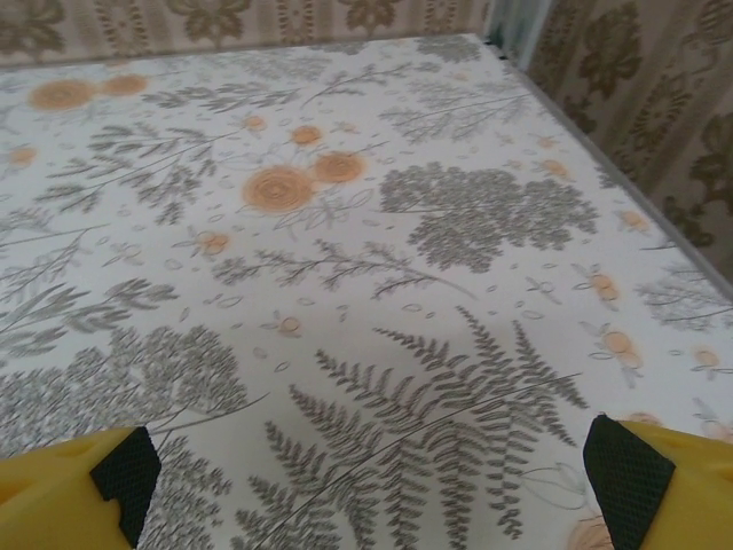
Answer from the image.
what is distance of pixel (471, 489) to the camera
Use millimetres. 170
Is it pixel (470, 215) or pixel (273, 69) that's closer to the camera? pixel (470, 215)
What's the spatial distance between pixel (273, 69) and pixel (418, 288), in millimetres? 228
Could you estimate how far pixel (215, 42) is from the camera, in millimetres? 389
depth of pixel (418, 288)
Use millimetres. 227
